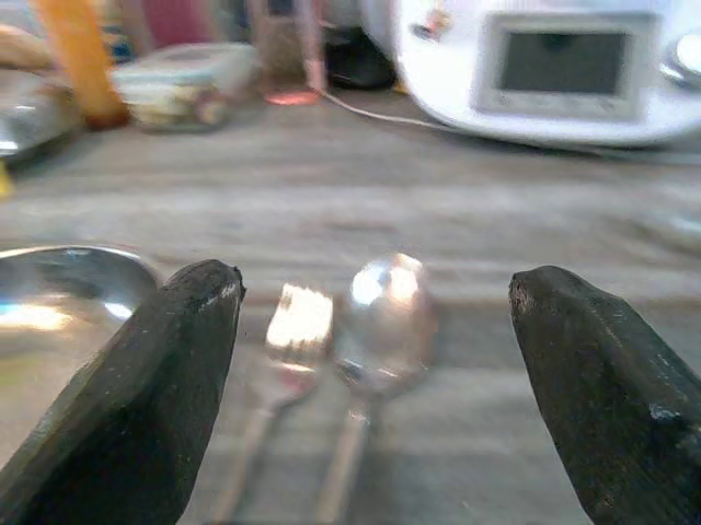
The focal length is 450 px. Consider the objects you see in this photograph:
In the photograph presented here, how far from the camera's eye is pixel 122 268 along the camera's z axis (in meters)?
0.218

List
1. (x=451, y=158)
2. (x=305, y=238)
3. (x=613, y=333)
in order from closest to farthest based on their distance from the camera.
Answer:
(x=613, y=333) < (x=305, y=238) < (x=451, y=158)

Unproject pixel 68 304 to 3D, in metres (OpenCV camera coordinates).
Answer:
(-0.141, 0.025, 0.221)

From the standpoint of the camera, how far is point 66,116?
0.415 metres

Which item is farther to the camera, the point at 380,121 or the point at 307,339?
the point at 380,121

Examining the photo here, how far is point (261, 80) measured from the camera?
522 millimetres

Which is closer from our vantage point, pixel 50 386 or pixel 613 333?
pixel 613 333

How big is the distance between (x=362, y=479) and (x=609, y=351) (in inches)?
4.35

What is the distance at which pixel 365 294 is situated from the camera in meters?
0.194

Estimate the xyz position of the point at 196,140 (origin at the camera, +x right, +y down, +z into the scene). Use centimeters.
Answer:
(-15.2, -11.5, 44.2)

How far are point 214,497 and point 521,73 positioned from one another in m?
0.355

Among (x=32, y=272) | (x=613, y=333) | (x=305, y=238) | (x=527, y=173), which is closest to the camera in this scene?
(x=613, y=333)

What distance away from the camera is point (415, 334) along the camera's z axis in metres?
0.199

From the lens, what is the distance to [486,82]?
358 mm

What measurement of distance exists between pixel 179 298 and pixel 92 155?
425 mm

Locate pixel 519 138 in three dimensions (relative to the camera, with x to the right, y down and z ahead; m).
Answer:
(0.139, -0.095, 0.355)

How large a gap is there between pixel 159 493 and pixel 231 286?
3.9 centimetres

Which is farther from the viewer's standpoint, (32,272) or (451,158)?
(451,158)

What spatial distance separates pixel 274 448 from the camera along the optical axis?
0.161 m

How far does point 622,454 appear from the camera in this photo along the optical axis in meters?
0.062

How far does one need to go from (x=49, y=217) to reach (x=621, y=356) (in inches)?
14.61

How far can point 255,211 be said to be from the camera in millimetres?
315

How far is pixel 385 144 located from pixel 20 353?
12.13 inches
